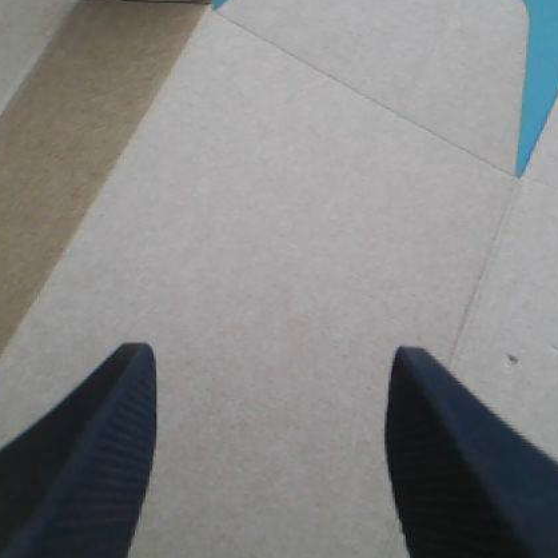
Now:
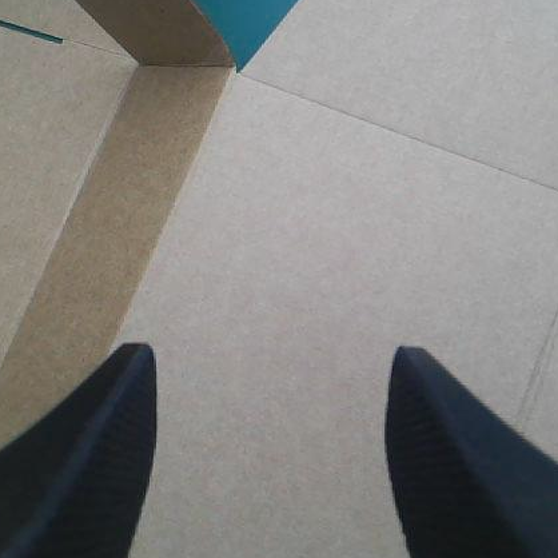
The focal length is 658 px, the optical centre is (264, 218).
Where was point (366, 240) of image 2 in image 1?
[321, 190]
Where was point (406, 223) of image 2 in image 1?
[358, 178]
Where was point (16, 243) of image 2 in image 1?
out of view
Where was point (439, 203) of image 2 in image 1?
[388, 164]
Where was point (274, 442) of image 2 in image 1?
[227, 375]
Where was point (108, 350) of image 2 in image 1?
[52, 271]
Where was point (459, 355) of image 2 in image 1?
[403, 299]
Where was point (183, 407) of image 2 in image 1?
[133, 336]
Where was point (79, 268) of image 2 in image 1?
[3, 193]
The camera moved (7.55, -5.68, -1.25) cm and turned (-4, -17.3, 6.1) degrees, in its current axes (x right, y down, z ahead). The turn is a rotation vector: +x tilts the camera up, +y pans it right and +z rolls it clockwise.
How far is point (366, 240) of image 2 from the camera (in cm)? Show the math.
Same point in image 1: (321, 190)
Lens distortion: small
Without the rotation = (321, 190) rotated by (4, 17.3, -6.1) degrees = (528, 122)
Shift in x = 528 - 366 = 162 px
Pixels from centre = 528 - 264 = 264 px
Depth = (focal length · move right - pixels from centre · move ahead) / shift = (658 · 7.55 - 264 · (-1.25)) / 162 = (4967.9 - (-330)) / 162 = 5297.9 / 162 = 32.7 cm
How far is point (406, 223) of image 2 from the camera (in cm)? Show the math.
Same point in image 1: (358, 178)
Lens distortion: small
Without the rotation = (358, 178) rotated by (4, 17.3, -6.1) degrees = (570, 103)
Shift in x = 570 - 406 = 164 px
Pixels from centre = 570 - 264 = 306 px
Depth = (focal length · move right - pixels from centre · move ahead) / shift = (658 · 7.55 - 306 · (-1.25)) / 164 = (4967.9 - (-382.5)) / 164 = 5350.4 / 164 = 32.6 cm
